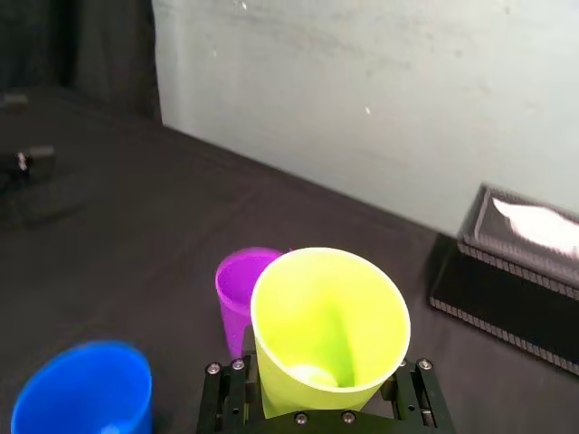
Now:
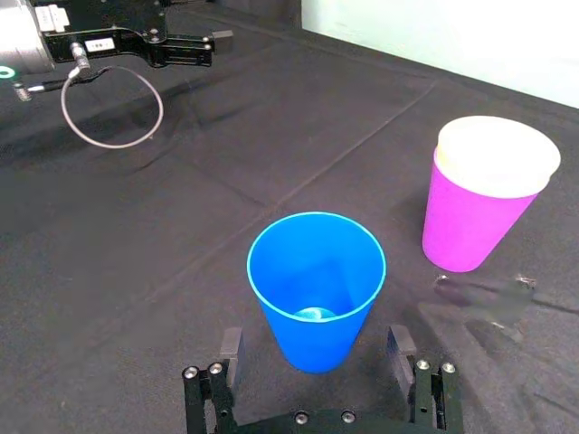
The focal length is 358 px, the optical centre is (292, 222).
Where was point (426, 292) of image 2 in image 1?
hidden
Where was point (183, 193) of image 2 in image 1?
out of view
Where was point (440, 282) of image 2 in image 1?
hidden
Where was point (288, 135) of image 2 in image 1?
[121, 236]
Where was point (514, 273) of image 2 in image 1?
hidden
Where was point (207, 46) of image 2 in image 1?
[23, 166]
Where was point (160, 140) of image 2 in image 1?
out of view
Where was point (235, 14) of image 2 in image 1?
[88, 102]
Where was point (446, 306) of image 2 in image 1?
hidden
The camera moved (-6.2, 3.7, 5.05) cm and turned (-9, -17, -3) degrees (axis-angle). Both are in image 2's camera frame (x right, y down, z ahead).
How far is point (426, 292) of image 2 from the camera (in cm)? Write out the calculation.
Same point in image 1: hidden, so can't triangulate
Estimated depth: about 24.5 cm
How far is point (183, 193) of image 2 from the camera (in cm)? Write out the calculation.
Same point in image 1: out of view, so can't triangulate
Estimated depth: about 32.9 cm
